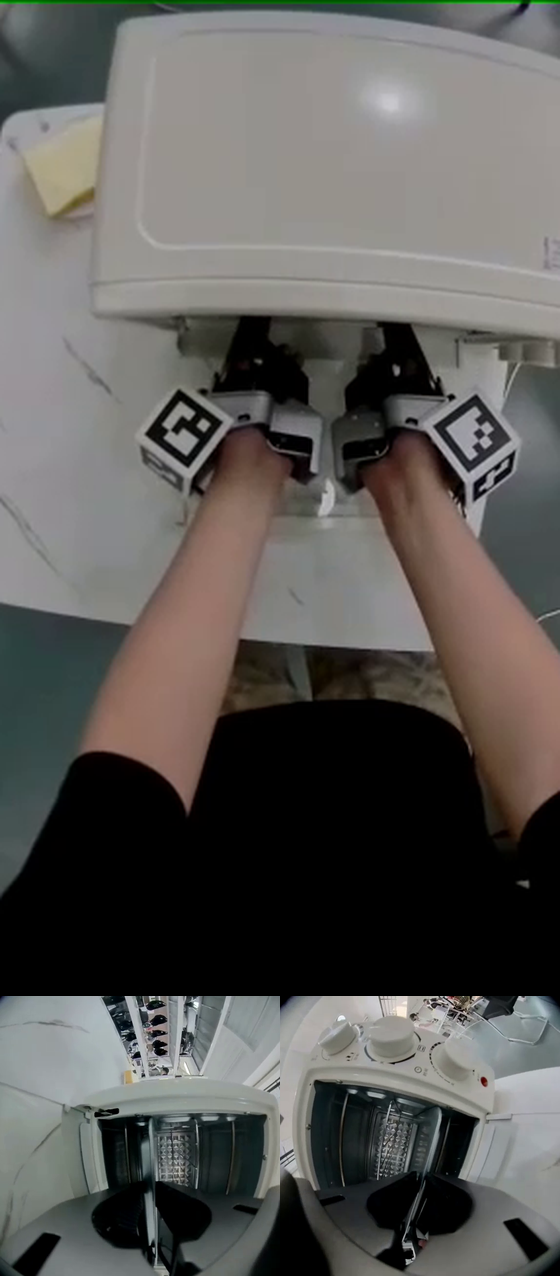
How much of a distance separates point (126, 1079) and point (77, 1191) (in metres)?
0.293

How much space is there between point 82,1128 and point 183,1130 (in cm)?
30.8

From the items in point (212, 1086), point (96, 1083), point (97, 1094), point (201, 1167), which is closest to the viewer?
point (212, 1086)

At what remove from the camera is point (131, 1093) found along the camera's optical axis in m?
0.077

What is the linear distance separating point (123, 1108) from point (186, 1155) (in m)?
0.304

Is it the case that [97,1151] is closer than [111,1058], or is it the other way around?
[97,1151]

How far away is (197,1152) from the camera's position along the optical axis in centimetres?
28.8

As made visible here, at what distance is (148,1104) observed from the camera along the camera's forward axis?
77 mm

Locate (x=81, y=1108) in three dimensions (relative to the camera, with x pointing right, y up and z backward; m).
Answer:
(-0.054, 0.026, -0.074)

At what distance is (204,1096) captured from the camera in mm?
64

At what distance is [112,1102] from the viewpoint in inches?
3.20

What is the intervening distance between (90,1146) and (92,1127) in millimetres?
20

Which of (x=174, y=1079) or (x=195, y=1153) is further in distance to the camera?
(x=195, y=1153)

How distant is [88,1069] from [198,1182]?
456 millimetres

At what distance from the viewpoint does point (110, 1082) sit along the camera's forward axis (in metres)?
0.185

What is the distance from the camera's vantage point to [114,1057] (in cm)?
19.6

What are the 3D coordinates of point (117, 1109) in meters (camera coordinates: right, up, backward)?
(-0.022, 0.026, -0.084)

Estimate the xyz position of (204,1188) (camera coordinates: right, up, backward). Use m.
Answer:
(0.229, -0.192, -0.246)

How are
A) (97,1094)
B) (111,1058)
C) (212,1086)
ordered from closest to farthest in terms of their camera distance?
(212,1086) < (97,1094) < (111,1058)

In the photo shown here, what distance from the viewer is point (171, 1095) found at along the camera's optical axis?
0.229ft

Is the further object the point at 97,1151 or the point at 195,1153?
the point at 195,1153

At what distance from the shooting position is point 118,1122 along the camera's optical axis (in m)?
0.124

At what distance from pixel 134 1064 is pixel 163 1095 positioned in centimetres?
214.1
